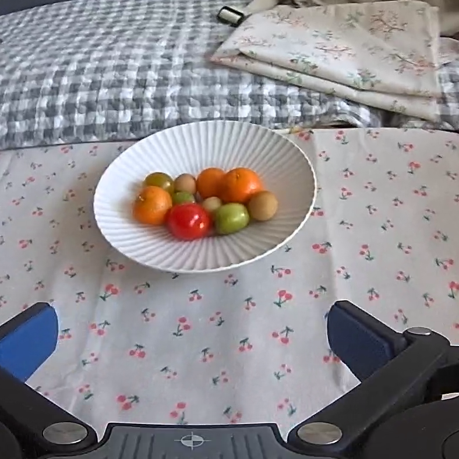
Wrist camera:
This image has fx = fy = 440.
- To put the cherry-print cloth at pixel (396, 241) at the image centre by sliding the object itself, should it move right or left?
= left
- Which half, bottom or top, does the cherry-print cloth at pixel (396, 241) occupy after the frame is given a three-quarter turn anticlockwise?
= bottom
